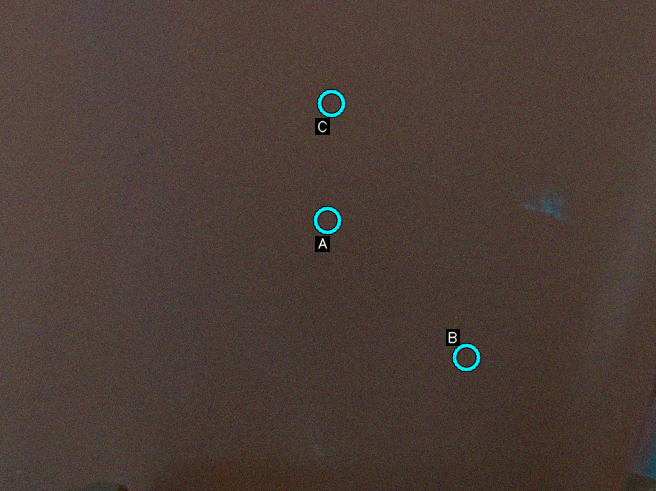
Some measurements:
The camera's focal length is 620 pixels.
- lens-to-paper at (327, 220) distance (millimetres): 82
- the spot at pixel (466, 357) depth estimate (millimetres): 70
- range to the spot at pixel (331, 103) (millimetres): 84
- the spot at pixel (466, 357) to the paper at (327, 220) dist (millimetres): 25
